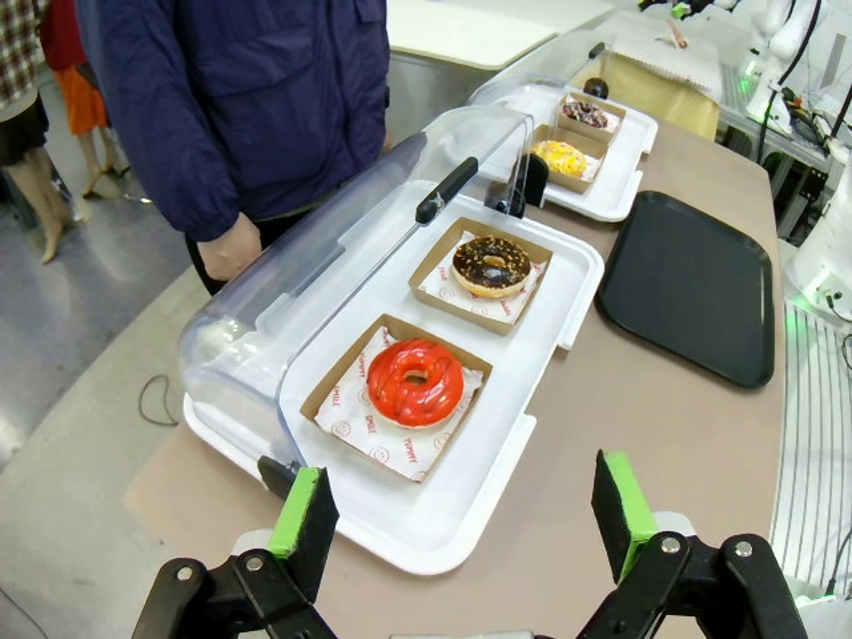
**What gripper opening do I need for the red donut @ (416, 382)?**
89 mm

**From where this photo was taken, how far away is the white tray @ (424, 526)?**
397 mm

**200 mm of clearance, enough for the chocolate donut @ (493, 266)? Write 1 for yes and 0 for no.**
1

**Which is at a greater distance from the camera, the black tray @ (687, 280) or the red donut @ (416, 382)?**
the black tray

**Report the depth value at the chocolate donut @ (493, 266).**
565 mm

